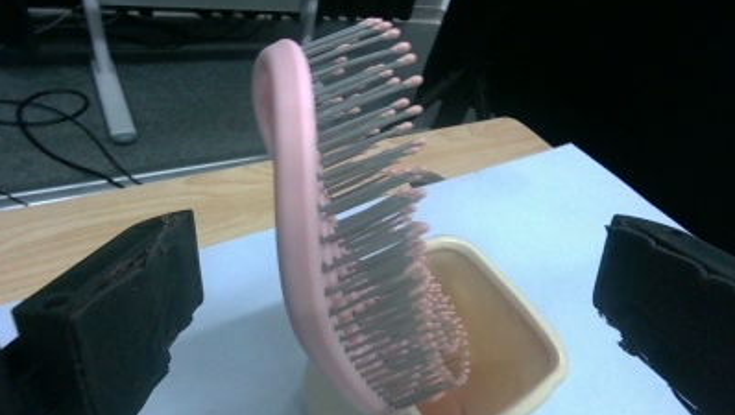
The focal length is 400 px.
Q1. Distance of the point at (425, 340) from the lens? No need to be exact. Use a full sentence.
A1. The point at (425, 340) appears at a camera distance of 0.09 m.

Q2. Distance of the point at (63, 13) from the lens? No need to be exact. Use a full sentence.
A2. The point at (63, 13) appears at a camera distance of 1.52 m.

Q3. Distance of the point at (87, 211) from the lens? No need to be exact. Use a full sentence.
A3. The point at (87, 211) appears at a camera distance of 0.30 m.

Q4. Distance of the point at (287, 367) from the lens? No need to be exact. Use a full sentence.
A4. The point at (287, 367) appears at a camera distance of 0.24 m.

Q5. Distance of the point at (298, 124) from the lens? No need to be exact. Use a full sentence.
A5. The point at (298, 124) appears at a camera distance of 0.06 m.

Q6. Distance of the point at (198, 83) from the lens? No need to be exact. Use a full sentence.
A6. The point at (198, 83) appears at a camera distance of 1.50 m.

